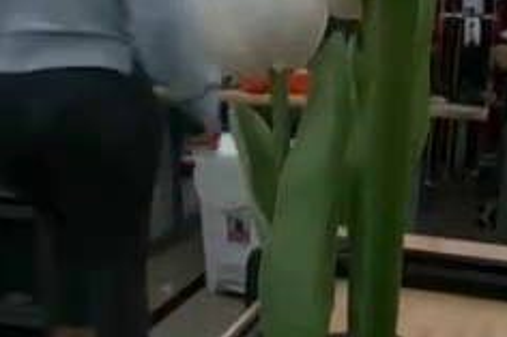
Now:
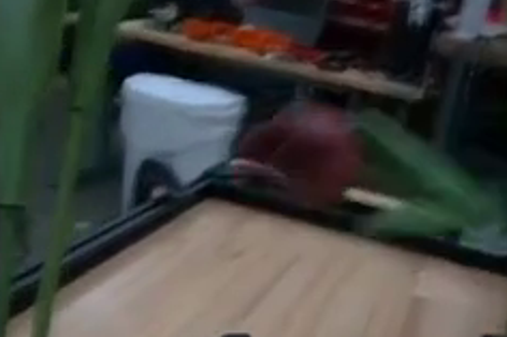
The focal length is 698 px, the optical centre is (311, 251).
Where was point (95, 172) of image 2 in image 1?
[173, 233]
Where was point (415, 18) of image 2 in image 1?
[471, 38]
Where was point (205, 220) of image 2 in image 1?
hidden
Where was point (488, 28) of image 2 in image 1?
out of view
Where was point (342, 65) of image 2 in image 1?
hidden
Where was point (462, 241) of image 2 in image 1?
out of view
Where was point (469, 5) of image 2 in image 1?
out of view
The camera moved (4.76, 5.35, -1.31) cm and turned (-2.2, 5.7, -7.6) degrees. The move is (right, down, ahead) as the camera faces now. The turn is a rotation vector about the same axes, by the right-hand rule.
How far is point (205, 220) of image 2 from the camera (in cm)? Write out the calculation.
Same point in image 1: hidden, so can't triangulate
Estimated depth ≈ 71.5 cm
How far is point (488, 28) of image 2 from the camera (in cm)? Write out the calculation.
Same point in image 1: out of view, so can't triangulate
Estimated depth ≈ 259.5 cm
